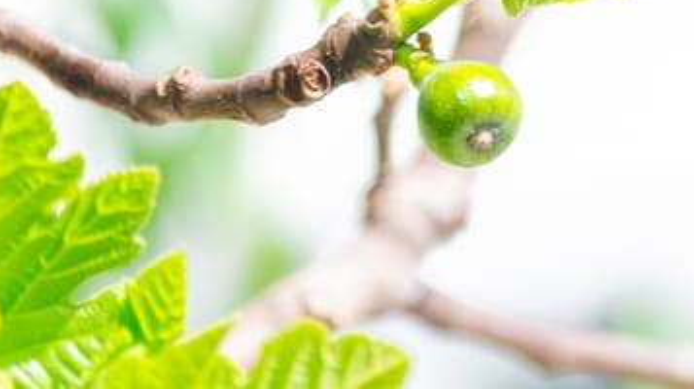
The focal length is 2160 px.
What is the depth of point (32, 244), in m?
0.38
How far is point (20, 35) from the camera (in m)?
0.41
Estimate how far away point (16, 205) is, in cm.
37.9
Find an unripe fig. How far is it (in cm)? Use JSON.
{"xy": [465, 109], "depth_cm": 36.2}
